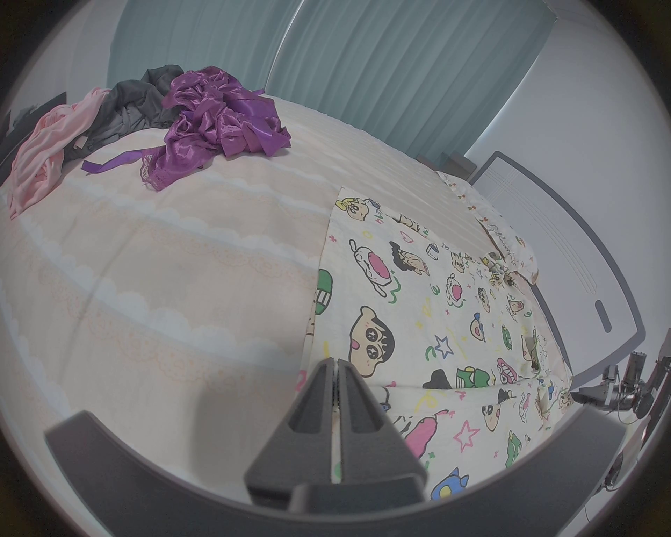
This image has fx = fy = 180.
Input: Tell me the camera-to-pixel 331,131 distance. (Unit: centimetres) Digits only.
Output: 50.5
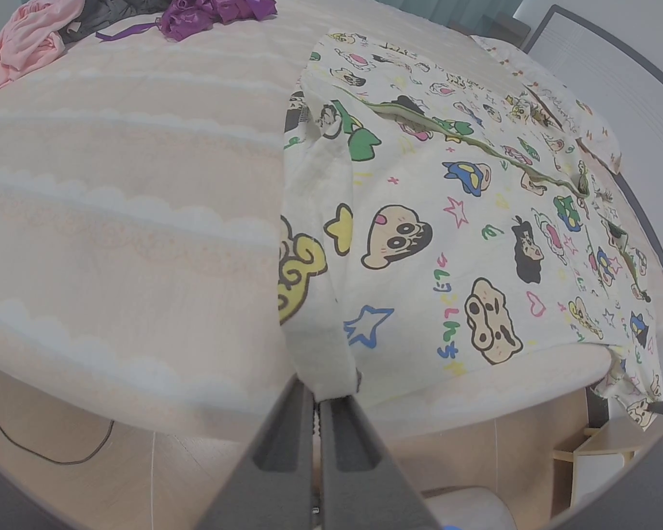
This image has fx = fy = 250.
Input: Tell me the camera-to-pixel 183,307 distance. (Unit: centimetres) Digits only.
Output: 9.7
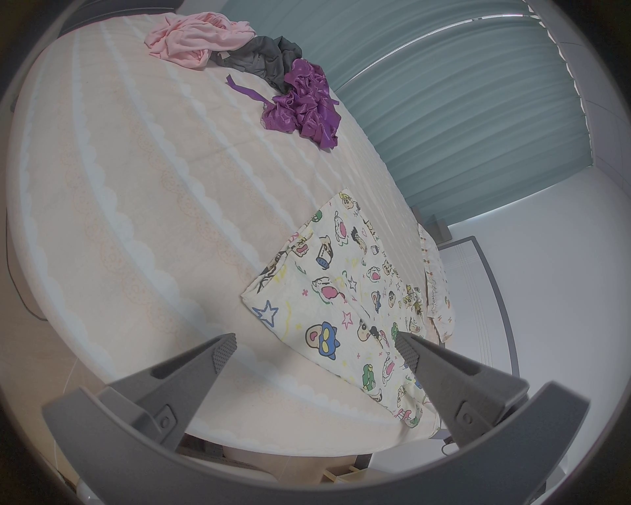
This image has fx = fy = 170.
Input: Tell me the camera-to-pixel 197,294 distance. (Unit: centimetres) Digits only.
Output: 11.7
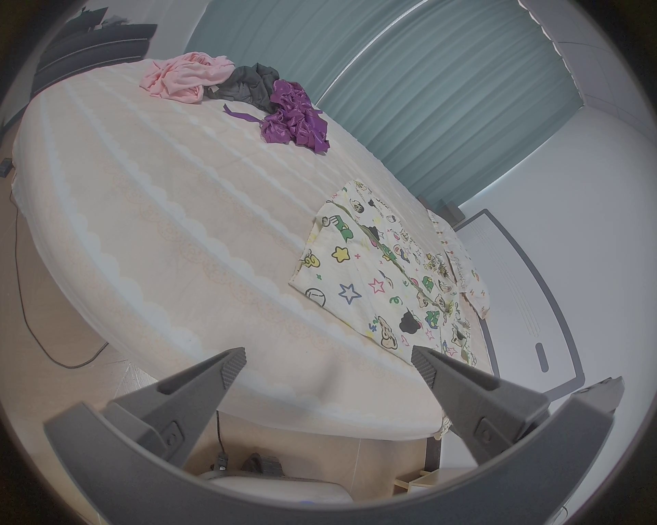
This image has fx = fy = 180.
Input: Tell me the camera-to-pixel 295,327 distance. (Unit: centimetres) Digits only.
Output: 15.6
